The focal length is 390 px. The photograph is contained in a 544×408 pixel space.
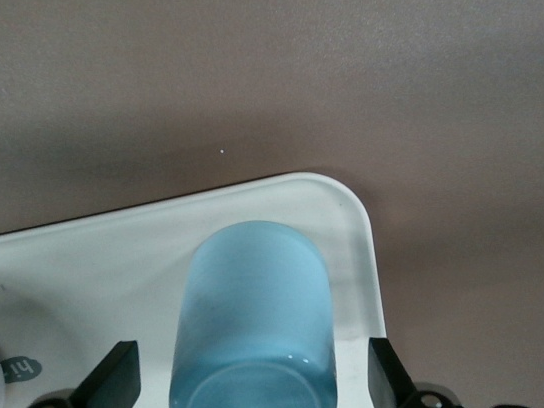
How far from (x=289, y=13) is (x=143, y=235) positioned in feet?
0.413

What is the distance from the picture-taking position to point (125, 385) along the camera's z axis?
137mm

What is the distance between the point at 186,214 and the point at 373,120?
10.2 centimetres

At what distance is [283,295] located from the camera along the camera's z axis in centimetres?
14.4

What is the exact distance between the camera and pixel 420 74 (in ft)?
0.588

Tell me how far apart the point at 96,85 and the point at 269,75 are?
0.257 ft

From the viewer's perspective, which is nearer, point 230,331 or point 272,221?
point 230,331

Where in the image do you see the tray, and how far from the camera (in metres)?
[88,277], 0.201 metres

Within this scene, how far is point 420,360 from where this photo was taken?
0.225 m

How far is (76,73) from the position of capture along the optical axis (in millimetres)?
173

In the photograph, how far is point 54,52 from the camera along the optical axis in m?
0.171

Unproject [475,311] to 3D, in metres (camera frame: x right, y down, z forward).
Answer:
(0.116, 0.061, 0.218)

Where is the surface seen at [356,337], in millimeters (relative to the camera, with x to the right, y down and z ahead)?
(48, 75, 217)

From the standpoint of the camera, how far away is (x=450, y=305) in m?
0.216

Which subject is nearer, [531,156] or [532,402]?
[531,156]

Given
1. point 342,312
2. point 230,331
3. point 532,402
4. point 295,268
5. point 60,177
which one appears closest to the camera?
point 230,331

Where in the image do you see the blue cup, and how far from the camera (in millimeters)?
(254, 331), 124 millimeters

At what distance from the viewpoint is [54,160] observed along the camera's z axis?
0.604ft

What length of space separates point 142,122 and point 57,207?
0.061 meters
